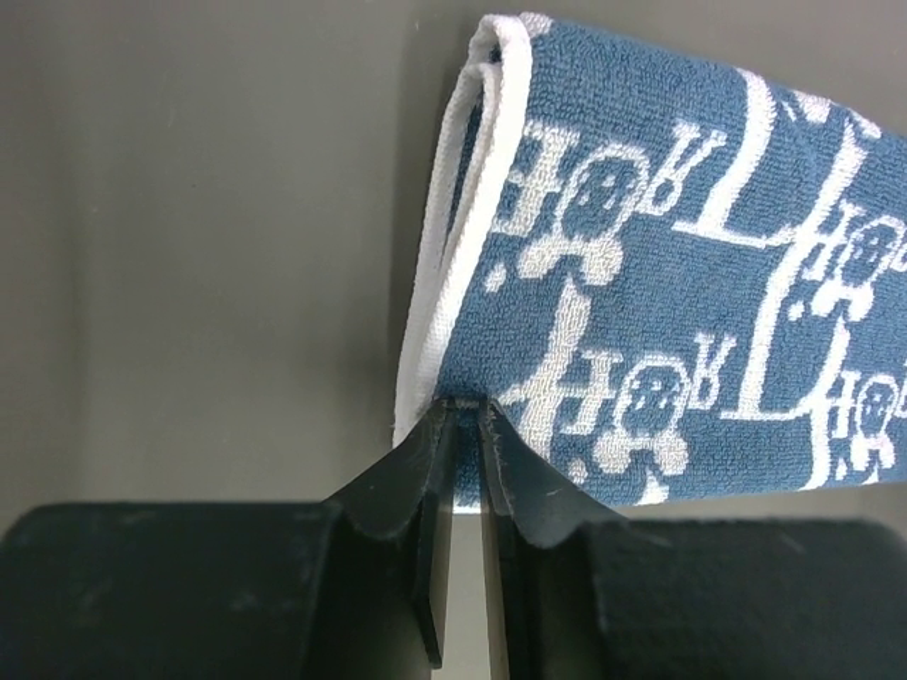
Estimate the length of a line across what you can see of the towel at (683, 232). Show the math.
Real span: about 12.2 cm
Edges: (638, 503), (712, 63)
Apparent span = sqrt((712 - 638)^2 + (503 - 63)^2) = 446 px
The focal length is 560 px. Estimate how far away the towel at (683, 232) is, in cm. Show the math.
Distance from the camera = focal length * real span / apparent span = 560 * 12.2 / 446 = 15.3 cm
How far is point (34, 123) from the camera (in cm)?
10.6
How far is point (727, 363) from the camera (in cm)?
17.3
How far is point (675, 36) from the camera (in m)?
0.157
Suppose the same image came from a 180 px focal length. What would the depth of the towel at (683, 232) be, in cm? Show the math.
Distance from the camera = focal length * real span / apparent span = 180 * 12.2 / 446 = 4.9 cm
